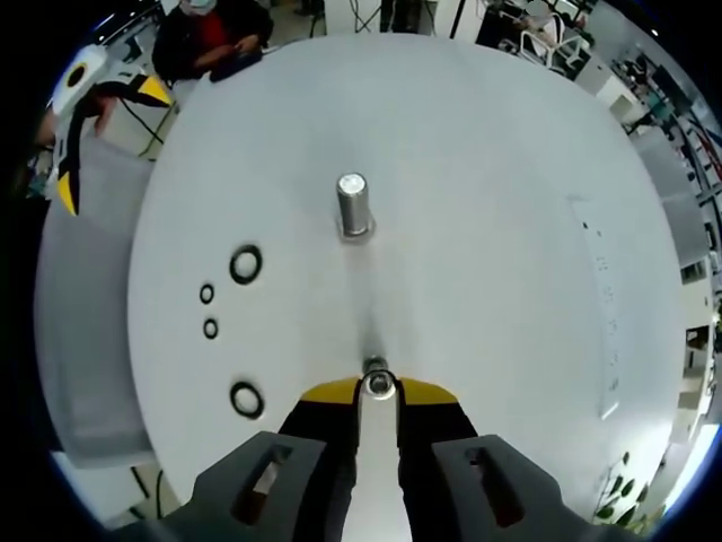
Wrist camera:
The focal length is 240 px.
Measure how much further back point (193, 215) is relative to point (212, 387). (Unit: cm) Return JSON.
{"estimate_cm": 3.6}
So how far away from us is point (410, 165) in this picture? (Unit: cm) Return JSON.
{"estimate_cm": 21.7}
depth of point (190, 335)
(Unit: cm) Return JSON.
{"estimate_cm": 17.8}
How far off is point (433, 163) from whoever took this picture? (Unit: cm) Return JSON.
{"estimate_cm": 21.8}
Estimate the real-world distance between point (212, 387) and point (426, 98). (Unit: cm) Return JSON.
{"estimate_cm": 40.8}
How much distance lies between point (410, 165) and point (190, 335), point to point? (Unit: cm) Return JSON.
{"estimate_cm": 27.4}
